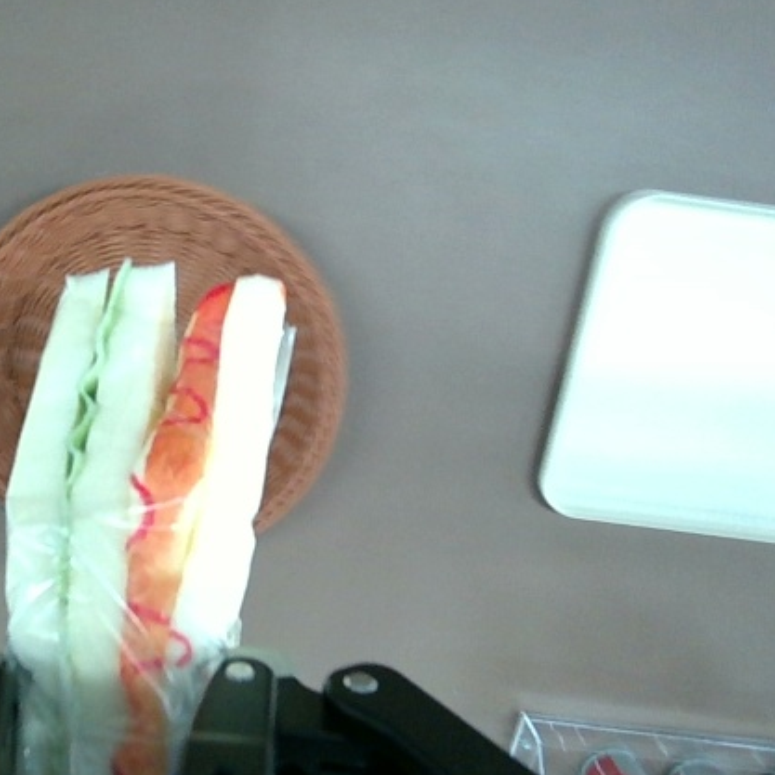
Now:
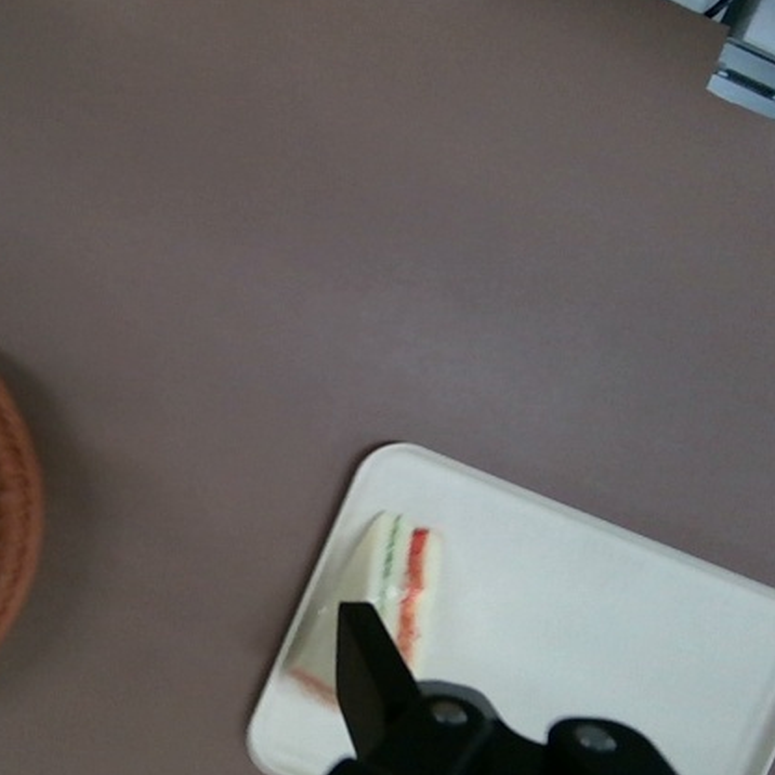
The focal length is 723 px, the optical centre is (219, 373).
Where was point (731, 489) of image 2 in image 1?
out of view
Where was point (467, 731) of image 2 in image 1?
on the gripper
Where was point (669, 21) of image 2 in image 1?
out of view
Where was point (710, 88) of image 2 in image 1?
out of view
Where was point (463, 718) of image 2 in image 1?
on the gripper
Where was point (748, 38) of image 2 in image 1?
out of view
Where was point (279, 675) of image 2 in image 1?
[557, 430]
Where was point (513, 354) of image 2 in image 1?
[743, 74]
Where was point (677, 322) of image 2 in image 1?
out of view
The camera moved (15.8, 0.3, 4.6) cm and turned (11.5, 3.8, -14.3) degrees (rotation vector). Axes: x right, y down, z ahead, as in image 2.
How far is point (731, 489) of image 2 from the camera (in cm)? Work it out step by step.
Match in image 1: out of view, so can't triangulate
Depth by eye ≈ 52.9 cm
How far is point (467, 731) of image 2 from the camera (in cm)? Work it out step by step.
Match in image 1: it moves with the camera, so can't triangulate
Depth by eye ≈ 10.0 cm
